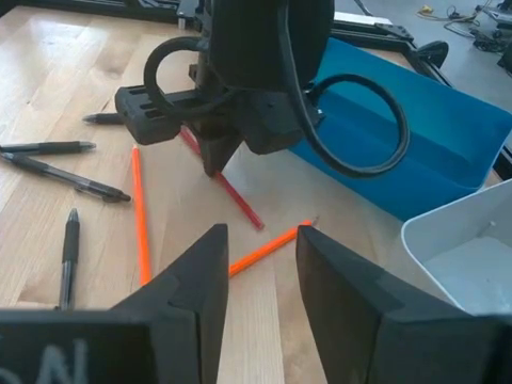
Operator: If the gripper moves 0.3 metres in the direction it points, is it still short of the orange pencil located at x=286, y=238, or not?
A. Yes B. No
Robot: B.
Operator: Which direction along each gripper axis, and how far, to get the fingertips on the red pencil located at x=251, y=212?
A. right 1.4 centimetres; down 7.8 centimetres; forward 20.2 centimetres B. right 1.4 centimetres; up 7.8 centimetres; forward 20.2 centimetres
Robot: A.
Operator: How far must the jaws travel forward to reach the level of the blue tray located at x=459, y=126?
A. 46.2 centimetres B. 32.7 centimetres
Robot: B.
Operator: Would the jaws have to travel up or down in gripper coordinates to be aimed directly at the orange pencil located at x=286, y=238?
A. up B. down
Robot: B.
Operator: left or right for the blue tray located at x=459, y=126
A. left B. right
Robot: B.
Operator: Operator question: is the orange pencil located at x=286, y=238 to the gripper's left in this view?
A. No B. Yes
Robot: A.
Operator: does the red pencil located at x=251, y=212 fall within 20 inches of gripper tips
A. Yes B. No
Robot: A.
